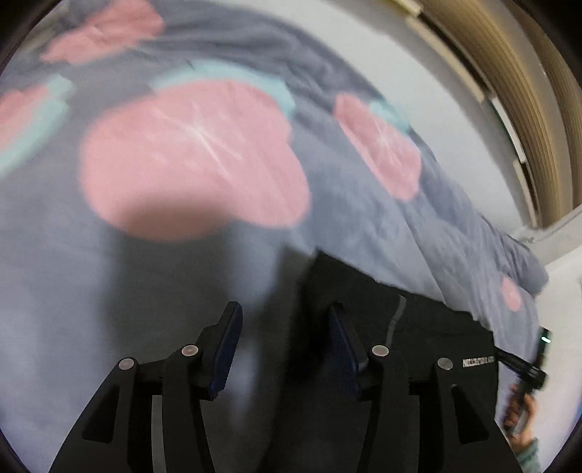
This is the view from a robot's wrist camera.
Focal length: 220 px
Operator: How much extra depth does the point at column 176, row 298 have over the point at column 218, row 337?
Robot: By about 1.5 inches.
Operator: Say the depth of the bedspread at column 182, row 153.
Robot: It's 6.1 inches away.
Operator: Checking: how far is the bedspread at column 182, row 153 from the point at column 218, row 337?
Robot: It comes to 5.7 inches.
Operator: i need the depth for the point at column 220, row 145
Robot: It's 6.9 inches away.
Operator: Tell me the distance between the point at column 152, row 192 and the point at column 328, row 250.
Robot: approx 6.0 inches
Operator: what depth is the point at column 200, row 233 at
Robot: Somewhere near 5.7 inches.
